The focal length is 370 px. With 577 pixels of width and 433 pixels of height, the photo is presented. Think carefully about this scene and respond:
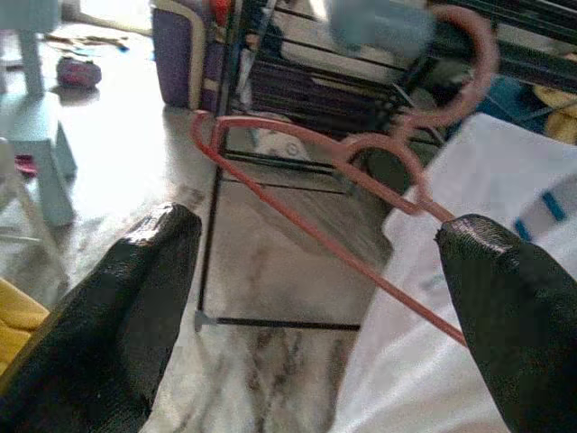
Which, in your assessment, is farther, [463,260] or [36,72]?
[36,72]

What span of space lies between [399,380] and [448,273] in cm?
37.9

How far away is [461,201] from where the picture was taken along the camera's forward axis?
1.304 feet

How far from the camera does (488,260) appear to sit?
3.10 inches

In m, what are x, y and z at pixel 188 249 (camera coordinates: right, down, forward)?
(-0.025, 0.009, 0.093)

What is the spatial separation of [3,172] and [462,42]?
0.660 metres

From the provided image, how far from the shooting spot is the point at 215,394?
0.781m

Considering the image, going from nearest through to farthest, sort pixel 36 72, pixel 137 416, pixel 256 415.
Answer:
pixel 137 416, pixel 256 415, pixel 36 72

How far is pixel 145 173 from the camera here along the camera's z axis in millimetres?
1251

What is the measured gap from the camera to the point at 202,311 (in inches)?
33.85

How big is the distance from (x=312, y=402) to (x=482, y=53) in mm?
820

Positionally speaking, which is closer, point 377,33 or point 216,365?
point 377,33

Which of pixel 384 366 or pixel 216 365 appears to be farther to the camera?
pixel 216 365

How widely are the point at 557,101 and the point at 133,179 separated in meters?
1.180

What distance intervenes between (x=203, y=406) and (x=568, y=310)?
827mm

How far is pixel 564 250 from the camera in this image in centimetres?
29.4

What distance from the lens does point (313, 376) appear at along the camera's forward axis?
2.831ft

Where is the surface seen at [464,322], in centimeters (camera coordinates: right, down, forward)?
(4.4, 2.8, 9.1)

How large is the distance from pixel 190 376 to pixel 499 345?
32.69 inches

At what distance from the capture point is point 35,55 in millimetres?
952

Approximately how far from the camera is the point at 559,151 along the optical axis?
313 millimetres

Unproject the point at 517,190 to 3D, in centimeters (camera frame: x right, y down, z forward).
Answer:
(21.6, -2.1, 34.2)

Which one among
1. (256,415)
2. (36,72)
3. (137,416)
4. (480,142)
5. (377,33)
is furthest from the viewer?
(36,72)
